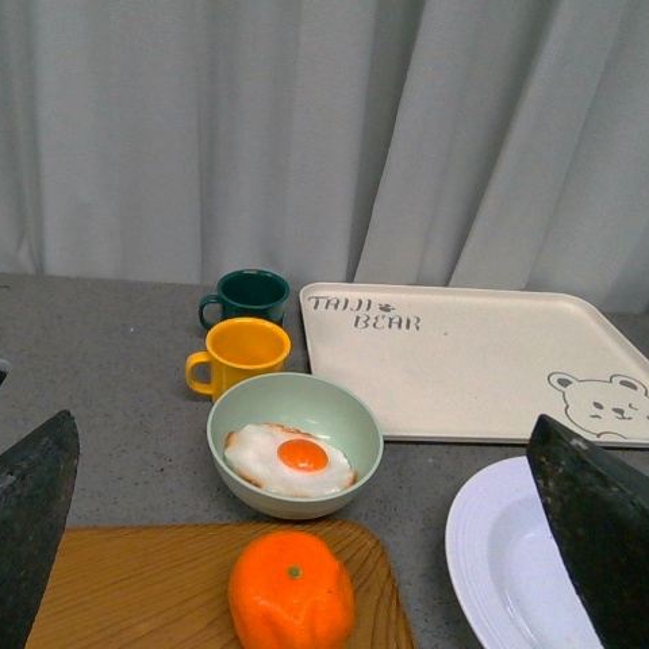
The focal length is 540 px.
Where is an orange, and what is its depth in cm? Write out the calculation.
Location: (291, 587)
Edges: (229, 590), (352, 590)
Size in the image = 352 - 229 = 123 px
True size ≈ 7.0 cm
Depth = focal length · true size / size in the image = 540 · 7.0 / 123 = 30.7 cm
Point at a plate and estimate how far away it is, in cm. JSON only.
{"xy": [510, 578], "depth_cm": 36.6}
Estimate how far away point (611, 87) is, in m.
0.56
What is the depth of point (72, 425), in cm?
9.9
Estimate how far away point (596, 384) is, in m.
0.58
